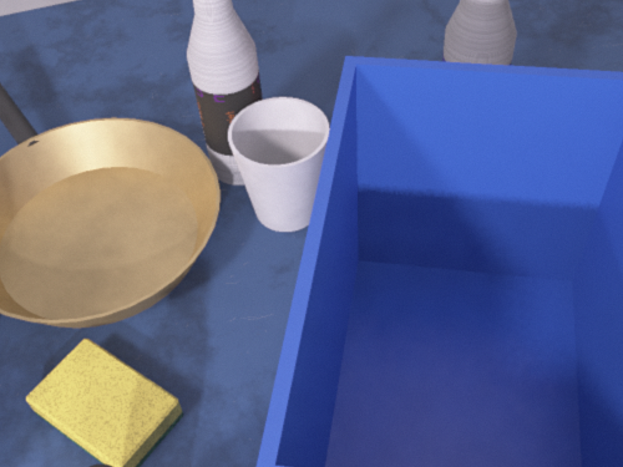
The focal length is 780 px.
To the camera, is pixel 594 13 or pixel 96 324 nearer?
pixel 96 324

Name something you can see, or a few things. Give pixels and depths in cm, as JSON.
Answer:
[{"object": "cup", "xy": [280, 143], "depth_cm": 72.0}, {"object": "sponge", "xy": [106, 407], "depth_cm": 58.5}, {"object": "bottle", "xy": [219, 57], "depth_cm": 64.7}, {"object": "pan", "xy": [80, 214], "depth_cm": 74.1}]

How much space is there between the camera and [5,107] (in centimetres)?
77.1

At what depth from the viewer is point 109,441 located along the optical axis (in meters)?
0.567

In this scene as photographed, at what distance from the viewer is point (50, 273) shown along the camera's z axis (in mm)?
698

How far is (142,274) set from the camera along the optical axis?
2.268ft

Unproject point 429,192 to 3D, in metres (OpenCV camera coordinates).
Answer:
(0.092, -0.032, 0.607)

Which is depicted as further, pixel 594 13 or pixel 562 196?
pixel 594 13

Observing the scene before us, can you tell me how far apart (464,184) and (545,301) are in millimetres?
136

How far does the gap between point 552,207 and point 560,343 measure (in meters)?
0.113

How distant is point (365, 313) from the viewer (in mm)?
654

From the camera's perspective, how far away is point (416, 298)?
2.168ft

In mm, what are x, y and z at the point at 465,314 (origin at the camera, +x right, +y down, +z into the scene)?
(129, 68, 648)

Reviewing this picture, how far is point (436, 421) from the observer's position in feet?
1.929

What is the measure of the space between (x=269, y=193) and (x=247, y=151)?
0.056 m

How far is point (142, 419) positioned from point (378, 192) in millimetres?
251

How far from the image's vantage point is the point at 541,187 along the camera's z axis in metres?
0.583
